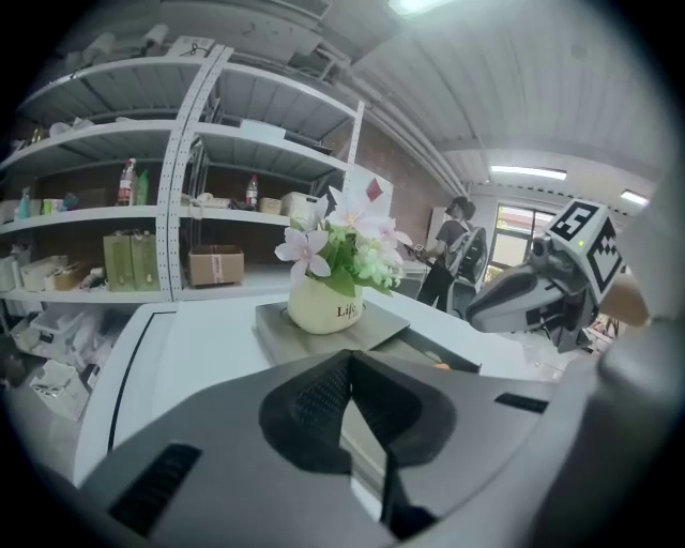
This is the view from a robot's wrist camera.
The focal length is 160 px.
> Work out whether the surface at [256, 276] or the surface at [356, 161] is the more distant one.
The surface at [356, 161].
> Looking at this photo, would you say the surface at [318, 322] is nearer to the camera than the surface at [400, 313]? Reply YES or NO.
YES.
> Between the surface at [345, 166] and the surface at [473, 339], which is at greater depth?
The surface at [345, 166].
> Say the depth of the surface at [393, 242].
8.4 inches.
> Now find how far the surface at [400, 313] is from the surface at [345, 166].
37.9 inches.
